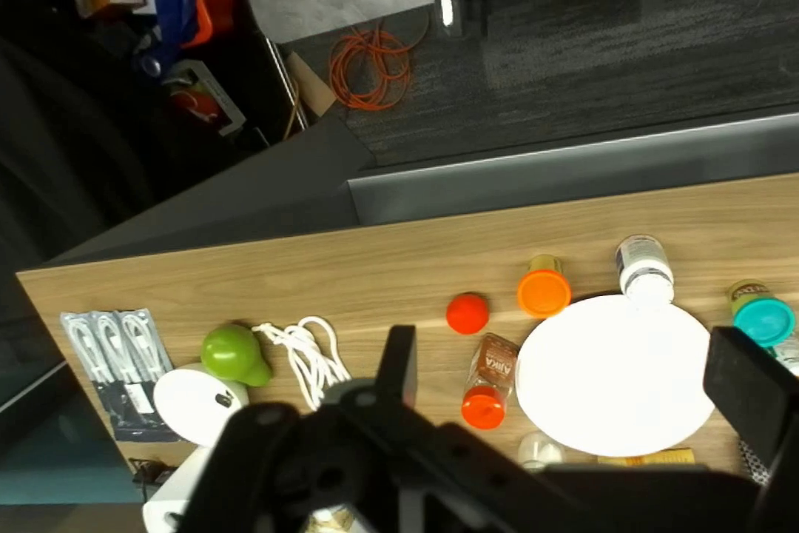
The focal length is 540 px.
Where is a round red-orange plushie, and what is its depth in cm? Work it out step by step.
Pixel: (467, 313)
Endpoints: (446, 313), (490, 313)
Size in pixels = 490 - 446 = 44 px
True size ≈ 4.6 cm
Distance = focal length * true size / size in pixels = 540 * 4.6 / 44 = 56.5 cm
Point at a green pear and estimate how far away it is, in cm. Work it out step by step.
Pixel: (235, 354)
Endpoints: (219, 326), (245, 385)
Size in pixels = sqrt((245 - 219)^2 + (385 - 326)^2) = 64 px
True size ≈ 8.0 cm
Distance = focal length * true size / size in pixels = 540 * 8.0 / 64 = 67.5 cm
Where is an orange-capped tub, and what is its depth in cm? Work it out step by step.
Pixel: (543, 293)
Endpoints: (516, 298), (564, 276)
Size in pixels = sqrt((564 - 516)^2 + (298 - 276)^2) = 53 px
True size ≈ 5.2 cm
Distance = focal length * true size / size in pixels = 540 * 5.2 / 53 = 53.0 cm
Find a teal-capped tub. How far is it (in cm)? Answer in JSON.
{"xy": [763, 321], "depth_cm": 50.2}
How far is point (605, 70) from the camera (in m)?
1.48
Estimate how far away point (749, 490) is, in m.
0.09
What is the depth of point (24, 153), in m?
0.88
